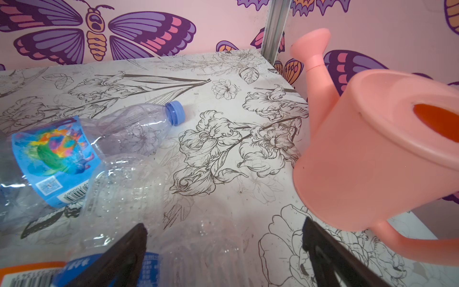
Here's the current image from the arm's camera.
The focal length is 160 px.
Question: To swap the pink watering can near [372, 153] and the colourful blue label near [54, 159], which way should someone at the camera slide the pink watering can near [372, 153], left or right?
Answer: Left.

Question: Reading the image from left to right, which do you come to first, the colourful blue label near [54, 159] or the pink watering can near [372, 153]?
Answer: The colourful blue label.

